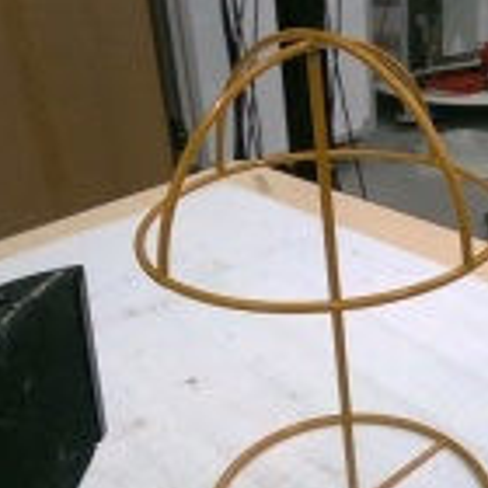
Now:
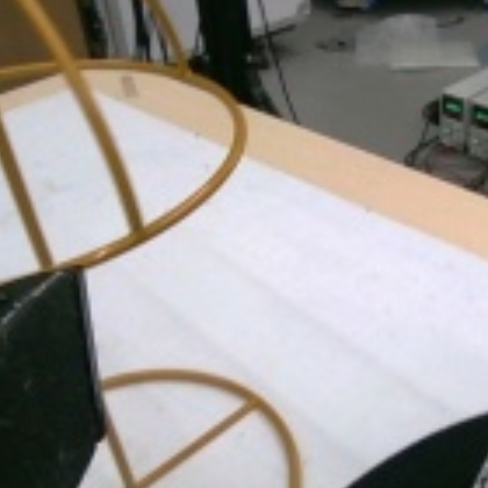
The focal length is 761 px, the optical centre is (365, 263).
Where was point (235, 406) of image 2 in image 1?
[427, 444]
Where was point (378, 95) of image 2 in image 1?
[440, 203]
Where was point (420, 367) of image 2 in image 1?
out of view
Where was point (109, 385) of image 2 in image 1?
[315, 425]
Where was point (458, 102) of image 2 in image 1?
out of view
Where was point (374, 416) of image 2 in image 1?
out of view
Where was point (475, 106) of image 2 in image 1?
out of view
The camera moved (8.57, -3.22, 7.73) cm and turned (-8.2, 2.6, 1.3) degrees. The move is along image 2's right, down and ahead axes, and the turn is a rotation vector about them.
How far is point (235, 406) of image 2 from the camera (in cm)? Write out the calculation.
Same point in image 1: (427, 444)
Lens distortion: small
With the camera's turn undone = (427, 444) rotated by (8.2, -2.6, -1.3) degrees = (394, 331)
Parallax in x = 394 - 235 = 159 px
Pixels from centre = 394 - 365 = 29 px
Depth = (focal length * move right - pixels from centre * move ahead) / parallax = (761 * 8.57 - 29 * 7.73) / 159 = (6521.77 - 224.17) / 159 = 6297.6 / 159 = 39.6 cm
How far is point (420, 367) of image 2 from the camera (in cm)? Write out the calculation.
Same point in image 1: out of view, so can't triangulate
Depth ~ 41.2 cm
